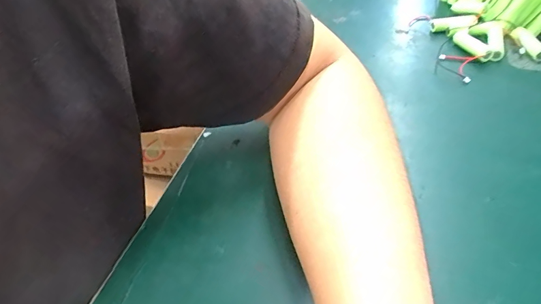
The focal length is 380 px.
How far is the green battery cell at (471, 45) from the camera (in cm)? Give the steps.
Edges: (454, 33), (489, 59)
Actual size ≈ 4.7 cm
Apparent size = sqrt((489 - 454)^2 + (59 - 33)^2) = 44 px
Depth = focal length * actual size / apparent size = 380 * 4.7 / 44 = 40.6 cm
